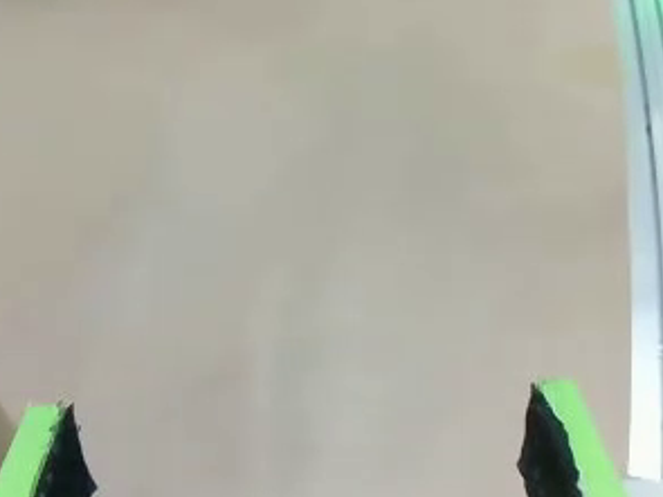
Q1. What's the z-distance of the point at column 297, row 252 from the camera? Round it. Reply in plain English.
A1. It's 0.47 metres away.

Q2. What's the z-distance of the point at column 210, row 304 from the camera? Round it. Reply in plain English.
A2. It's 0.45 metres away.

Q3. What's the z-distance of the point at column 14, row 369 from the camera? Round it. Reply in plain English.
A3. It's 0.43 metres away.

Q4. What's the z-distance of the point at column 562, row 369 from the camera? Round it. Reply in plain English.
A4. It's 0.44 metres away.

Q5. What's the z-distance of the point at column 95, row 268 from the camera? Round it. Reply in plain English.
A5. It's 0.46 metres away.

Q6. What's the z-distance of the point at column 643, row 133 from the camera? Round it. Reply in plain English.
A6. It's 0.71 metres away.

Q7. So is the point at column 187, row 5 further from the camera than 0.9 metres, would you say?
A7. Nope.

